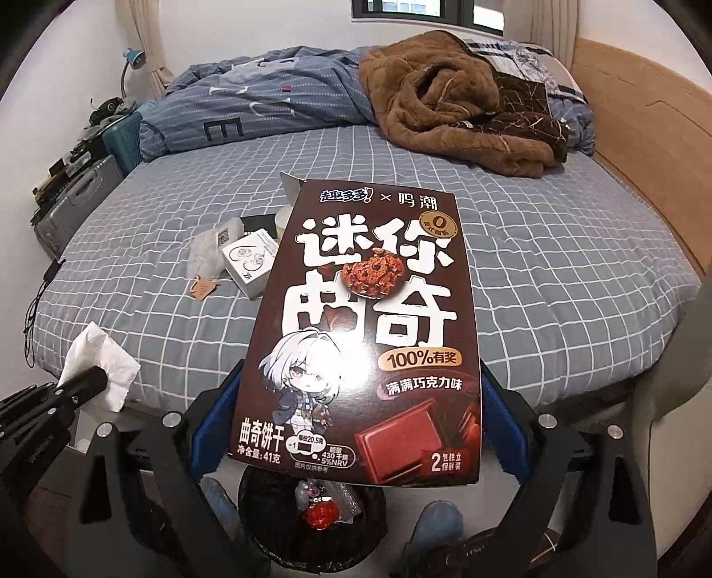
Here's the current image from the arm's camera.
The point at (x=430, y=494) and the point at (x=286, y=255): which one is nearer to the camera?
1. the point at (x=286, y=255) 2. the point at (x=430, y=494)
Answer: 1
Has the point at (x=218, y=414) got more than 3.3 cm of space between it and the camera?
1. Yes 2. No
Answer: 1
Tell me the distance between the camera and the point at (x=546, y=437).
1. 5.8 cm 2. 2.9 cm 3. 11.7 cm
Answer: 1
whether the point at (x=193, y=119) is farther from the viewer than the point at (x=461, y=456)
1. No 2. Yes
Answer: 2
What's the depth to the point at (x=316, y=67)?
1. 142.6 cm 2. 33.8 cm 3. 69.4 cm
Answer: 3
